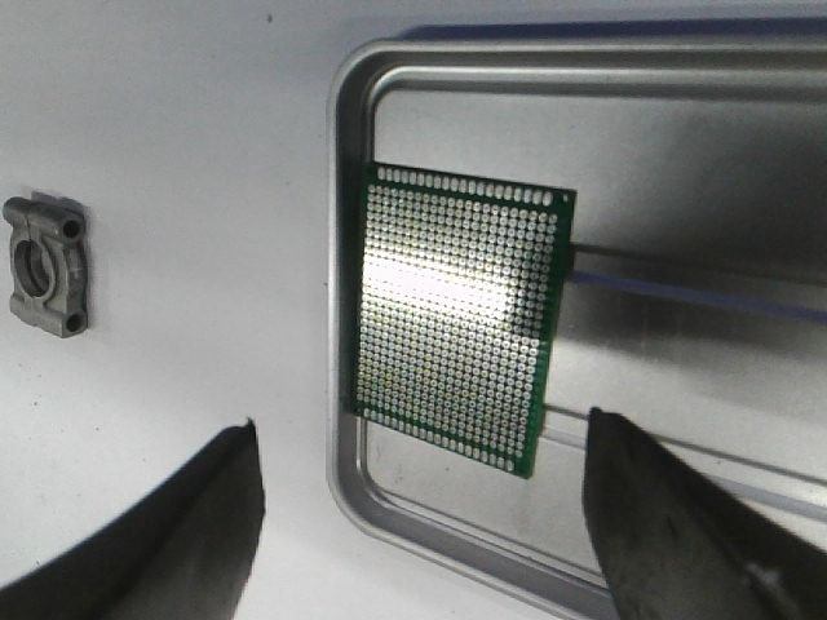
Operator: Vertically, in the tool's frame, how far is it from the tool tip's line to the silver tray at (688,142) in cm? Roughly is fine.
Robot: Up by 5 centimeters
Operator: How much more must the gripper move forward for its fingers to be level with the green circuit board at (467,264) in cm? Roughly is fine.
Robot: ~6 centimeters
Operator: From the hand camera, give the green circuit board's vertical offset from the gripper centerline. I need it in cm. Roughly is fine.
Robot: Up by 2 centimeters
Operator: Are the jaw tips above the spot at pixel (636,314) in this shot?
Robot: No
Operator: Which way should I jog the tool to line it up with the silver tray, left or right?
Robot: Right
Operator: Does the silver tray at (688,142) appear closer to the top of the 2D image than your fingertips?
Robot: Yes
